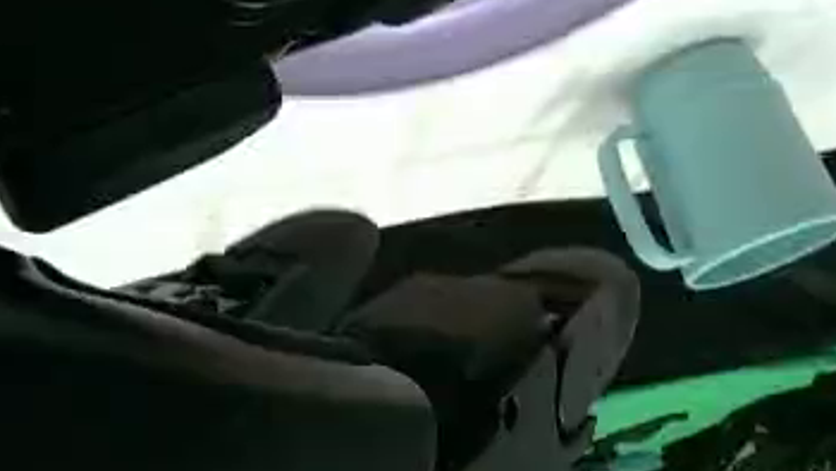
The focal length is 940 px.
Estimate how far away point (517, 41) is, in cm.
31.5
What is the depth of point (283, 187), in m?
0.43
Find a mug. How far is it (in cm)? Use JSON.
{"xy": [748, 202], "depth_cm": 39.3}
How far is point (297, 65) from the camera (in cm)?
29.1
